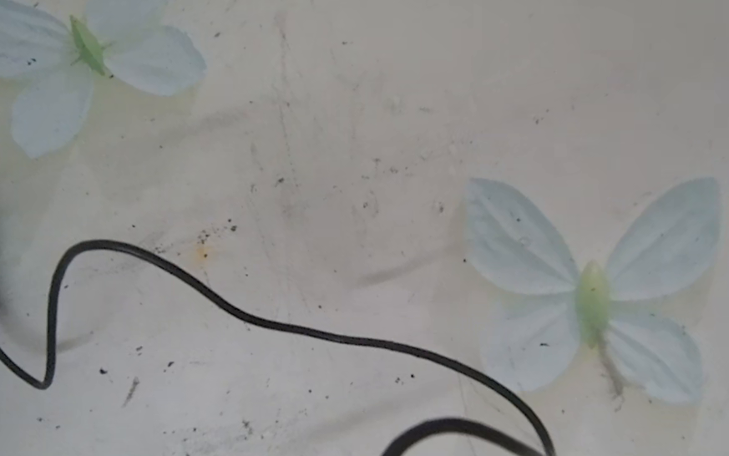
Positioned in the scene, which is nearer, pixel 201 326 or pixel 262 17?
pixel 201 326

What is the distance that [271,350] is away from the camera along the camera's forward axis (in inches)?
8.80

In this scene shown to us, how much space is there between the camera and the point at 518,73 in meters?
0.250

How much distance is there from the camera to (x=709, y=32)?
0.249 meters

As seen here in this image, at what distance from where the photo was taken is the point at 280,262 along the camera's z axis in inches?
9.19

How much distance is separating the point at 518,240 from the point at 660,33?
106mm

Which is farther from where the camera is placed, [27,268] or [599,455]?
[27,268]

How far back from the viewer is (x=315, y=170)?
0.243 metres

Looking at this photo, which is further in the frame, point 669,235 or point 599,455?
point 669,235

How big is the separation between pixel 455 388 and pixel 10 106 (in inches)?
8.87

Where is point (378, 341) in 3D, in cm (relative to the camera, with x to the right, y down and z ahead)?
(0.6, 4.4, 22.1)

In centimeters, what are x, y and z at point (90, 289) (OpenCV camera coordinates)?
(-11.4, 2.6, 23.6)

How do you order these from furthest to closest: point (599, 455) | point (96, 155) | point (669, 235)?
point (96, 155), point (669, 235), point (599, 455)

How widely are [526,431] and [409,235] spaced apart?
8.6cm

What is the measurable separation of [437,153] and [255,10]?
102mm

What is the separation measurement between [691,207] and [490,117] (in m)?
0.089

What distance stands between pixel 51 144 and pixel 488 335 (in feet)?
0.664

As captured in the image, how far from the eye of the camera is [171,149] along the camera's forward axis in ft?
0.821

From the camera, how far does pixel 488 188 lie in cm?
23.6

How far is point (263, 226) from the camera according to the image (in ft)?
0.781

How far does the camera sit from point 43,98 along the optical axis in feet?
0.857

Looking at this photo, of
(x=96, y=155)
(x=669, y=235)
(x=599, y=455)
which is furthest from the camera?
(x=96, y=155)

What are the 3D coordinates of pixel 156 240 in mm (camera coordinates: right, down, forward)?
(-87, 7, 239)
